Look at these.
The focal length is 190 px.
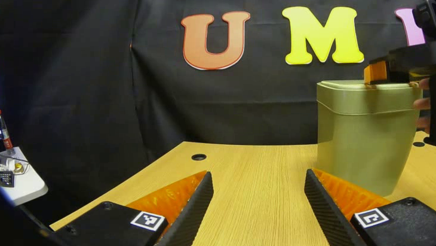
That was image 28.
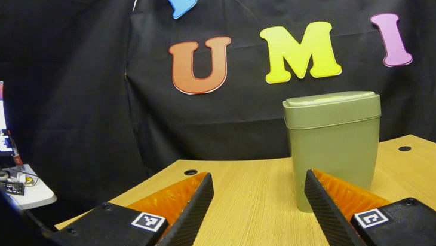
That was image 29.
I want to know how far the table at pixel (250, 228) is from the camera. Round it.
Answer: 35 centimetres.
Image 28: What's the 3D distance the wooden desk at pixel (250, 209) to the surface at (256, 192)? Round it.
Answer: 7 centimetres.
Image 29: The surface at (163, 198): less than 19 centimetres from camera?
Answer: Yes.
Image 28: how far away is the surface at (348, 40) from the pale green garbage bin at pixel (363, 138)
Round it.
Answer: 59 centimetres.
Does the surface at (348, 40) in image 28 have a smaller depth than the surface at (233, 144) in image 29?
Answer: Yes.
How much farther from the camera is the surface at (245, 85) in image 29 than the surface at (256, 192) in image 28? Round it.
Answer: 36 centimetres.
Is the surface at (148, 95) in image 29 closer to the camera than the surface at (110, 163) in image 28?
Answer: No.
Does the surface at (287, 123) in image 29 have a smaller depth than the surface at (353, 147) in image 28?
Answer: No.
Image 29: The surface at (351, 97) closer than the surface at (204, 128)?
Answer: Yes.
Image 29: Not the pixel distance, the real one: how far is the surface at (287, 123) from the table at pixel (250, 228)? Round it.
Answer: 27 centimetres.
